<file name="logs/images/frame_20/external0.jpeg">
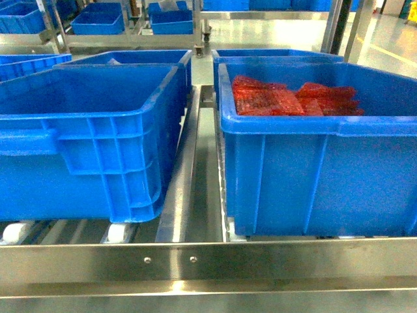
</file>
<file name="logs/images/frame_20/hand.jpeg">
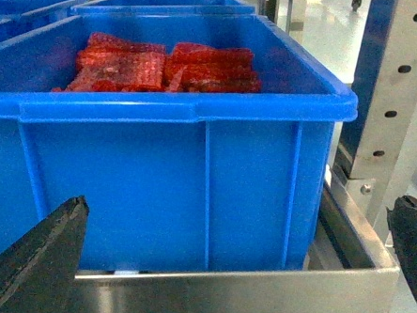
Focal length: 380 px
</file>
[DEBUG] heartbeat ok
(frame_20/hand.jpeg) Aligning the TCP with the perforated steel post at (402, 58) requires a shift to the right.
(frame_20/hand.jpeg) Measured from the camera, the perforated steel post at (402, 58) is 0.342 m away.
